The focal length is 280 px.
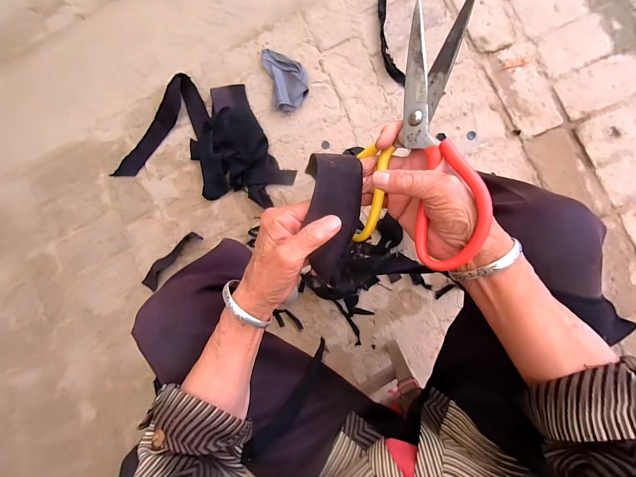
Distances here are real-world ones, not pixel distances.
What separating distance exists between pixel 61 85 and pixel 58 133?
0.164m

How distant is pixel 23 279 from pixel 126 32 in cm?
84.6

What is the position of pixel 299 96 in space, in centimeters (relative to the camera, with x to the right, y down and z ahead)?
(-4.9, -38.2, 74.3)

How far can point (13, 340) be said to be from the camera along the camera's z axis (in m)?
0.896

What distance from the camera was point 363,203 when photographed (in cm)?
28.5

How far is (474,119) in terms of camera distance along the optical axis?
27.94 inches

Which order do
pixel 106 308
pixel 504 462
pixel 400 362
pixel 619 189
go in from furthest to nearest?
pixel 106 308 → pixel 619 189 → pixel 400 362 → pixel 504 462

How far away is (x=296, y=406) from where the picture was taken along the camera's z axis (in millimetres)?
354

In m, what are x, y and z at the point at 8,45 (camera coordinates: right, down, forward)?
(-0.978, -0.608, 0.870)

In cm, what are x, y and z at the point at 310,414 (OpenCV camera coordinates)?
(-0.9, 22.7, 35.6)

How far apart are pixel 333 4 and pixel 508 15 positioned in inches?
17.67

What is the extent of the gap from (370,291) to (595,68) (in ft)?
2.563

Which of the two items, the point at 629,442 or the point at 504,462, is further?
the point at 504,462

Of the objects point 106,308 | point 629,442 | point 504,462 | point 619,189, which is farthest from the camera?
point 106,308

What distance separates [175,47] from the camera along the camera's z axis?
2.721 feet

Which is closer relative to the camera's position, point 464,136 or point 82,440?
point 464,136

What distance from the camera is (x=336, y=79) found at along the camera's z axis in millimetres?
752

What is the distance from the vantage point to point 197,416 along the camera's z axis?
0.860 feet

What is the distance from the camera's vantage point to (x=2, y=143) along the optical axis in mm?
922

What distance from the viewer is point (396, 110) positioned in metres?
0.734

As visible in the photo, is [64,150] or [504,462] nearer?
[504,462]

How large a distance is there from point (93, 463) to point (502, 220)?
1.231m

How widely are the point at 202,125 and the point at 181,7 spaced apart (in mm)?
366
